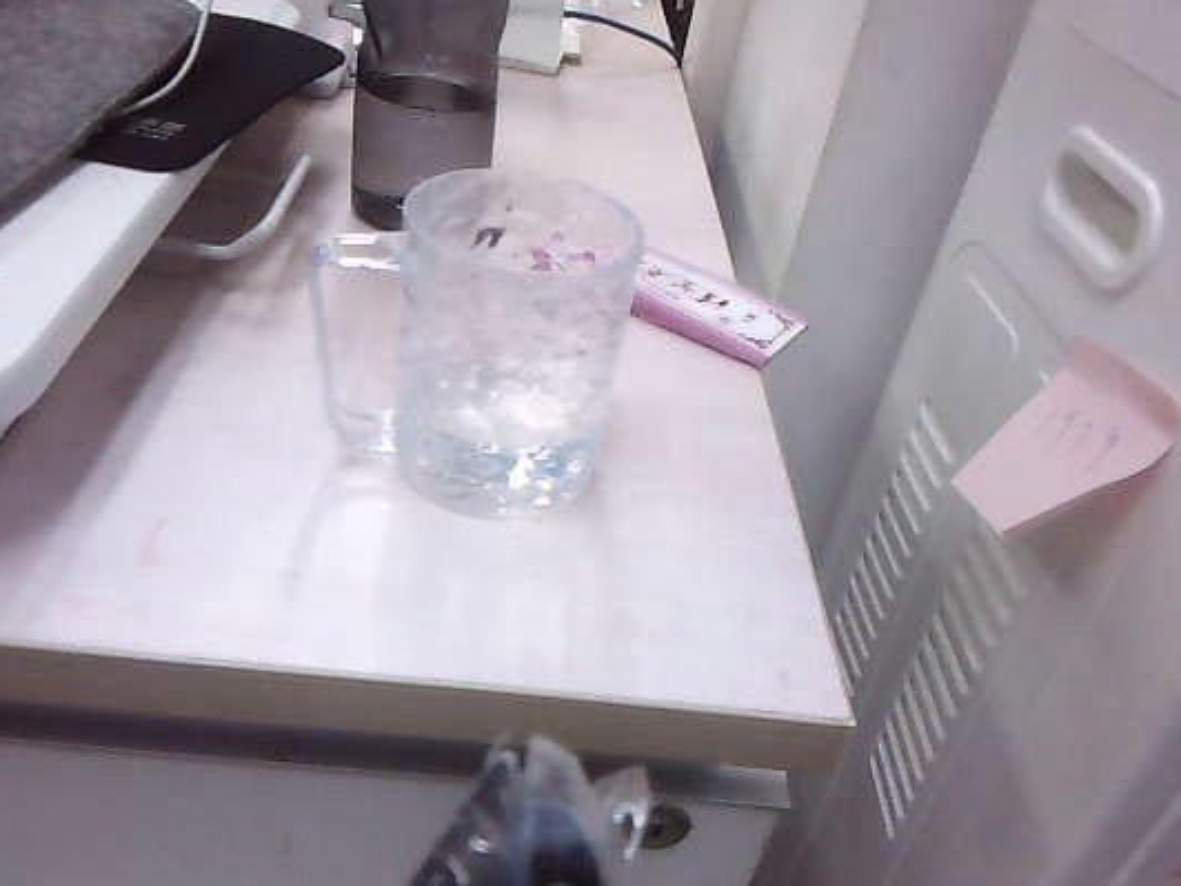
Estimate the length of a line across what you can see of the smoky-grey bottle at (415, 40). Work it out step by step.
True size ≈ 6.4 cm
Edge pixels: (362, 39), (499, 43)
Apparent size = √((499 - 362)² + (43 - 39)²) = 137 px
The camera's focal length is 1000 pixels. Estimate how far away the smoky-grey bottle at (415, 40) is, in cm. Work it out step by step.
Depth = focal length × true size / apparent size = 1000 × 6.4 / 137 = 46.7 cm
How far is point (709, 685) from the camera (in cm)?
30.3
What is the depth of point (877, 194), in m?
0.533
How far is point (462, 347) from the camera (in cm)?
32.0
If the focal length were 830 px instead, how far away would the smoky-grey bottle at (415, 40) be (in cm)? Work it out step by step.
Depth = focal length × true size / apparent size = 830 × 6.4 / 137 = 38.8 cm
